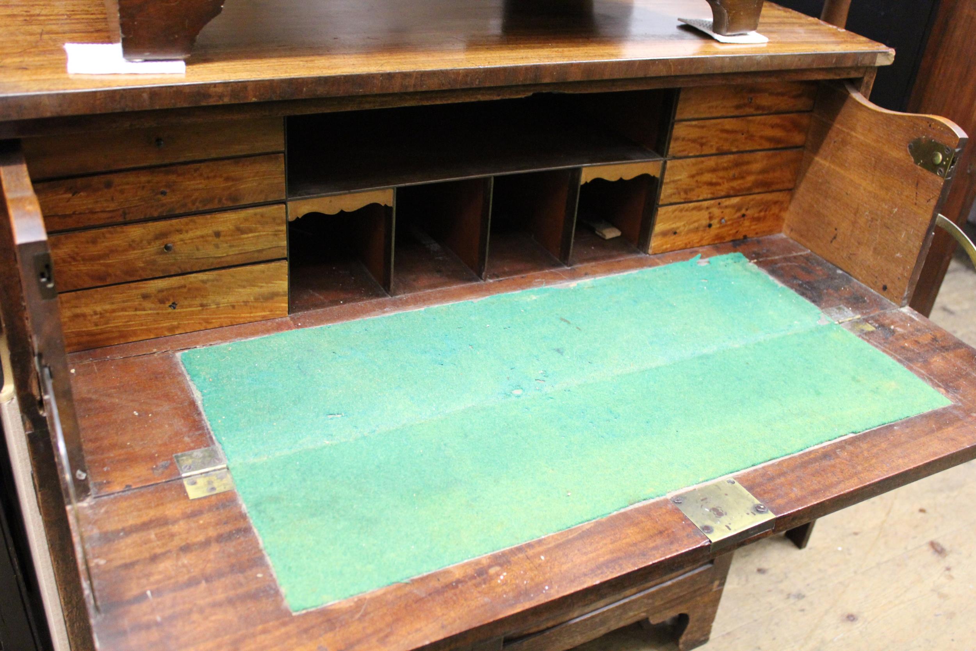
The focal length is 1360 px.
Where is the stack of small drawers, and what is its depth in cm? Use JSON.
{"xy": [164, 227], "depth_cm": 111.5}
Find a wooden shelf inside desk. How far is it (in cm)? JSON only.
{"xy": [446, 145], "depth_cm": 128.0}
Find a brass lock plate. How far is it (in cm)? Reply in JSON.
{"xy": [724, 512], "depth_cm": 102.0}
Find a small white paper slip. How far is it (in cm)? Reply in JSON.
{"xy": [113, 61], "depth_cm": 103.8}
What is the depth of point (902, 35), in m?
1.54
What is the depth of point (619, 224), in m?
1.41
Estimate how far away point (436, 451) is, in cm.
105.7
